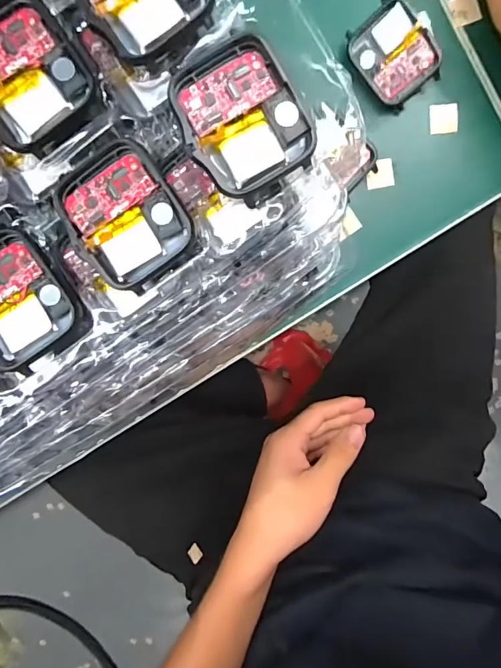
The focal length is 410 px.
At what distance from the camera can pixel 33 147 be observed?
13.8 centimetres

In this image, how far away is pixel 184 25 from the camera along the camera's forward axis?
134mm

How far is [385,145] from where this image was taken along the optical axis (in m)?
0.24

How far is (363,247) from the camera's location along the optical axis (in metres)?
0.24

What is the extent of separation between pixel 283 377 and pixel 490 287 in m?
0.33

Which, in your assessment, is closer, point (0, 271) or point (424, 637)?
point (0, 271)

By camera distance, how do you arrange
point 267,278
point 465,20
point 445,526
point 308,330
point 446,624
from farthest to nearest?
1. point 308,330
2. point 445,526
3. point 446,624
4. point 465,20
5. point 267,278

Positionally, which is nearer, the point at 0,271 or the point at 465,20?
the point at 0,271

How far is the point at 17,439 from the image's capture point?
0.18 metres

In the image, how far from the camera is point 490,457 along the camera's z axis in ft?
3.40

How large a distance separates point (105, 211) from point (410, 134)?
0.601ft

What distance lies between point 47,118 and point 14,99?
1.2 centimetres

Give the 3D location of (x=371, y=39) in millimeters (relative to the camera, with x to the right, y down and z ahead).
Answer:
(65, -157, 219)

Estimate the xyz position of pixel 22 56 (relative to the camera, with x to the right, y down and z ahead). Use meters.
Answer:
(-0.075, -0.091, 0.135)

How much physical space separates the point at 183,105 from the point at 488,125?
194 mm

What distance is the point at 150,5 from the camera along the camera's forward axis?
134mm

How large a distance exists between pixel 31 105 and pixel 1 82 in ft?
0.04

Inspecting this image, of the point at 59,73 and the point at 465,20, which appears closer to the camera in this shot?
the point at 59,73

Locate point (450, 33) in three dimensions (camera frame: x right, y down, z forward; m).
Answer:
(0.111, -0.166, 0.228)

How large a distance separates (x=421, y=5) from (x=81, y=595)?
1219 millimetres

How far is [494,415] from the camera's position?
1018 mm

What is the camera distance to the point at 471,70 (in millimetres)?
229

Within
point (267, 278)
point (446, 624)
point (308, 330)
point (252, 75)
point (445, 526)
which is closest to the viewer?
point (252, 75)
